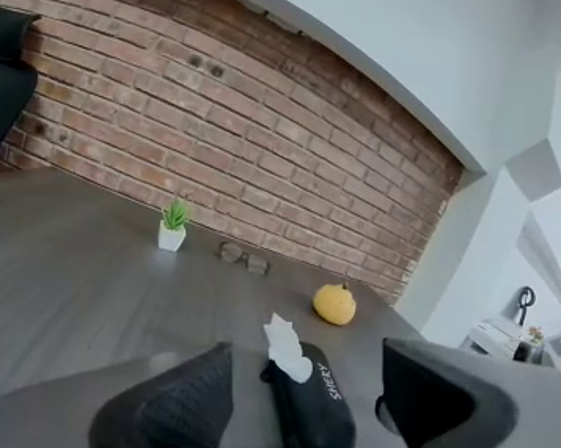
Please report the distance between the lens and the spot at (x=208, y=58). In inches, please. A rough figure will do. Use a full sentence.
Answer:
The spot at (x=208, y=58) appears at a camera distance of 24 in.
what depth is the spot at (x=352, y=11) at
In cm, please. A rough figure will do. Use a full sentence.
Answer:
Measured from the camera, the spot at (x=352, y=11) is 52 cm away.
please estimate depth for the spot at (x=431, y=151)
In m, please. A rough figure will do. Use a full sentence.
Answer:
Relative to the camera, the spot at (x=431, y=151) sits at a depth of 0.84 m.
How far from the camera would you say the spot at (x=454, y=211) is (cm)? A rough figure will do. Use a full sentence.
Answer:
The distance between the lens and the spot at (x=454, y=211) is 88 cm.
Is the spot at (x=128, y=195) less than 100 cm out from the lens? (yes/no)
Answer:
yes
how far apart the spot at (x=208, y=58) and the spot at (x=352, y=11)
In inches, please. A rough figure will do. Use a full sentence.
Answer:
The spot at (x=352, y=11) lies at a distance from the spot at (x=208, y=58) of about 17 in.
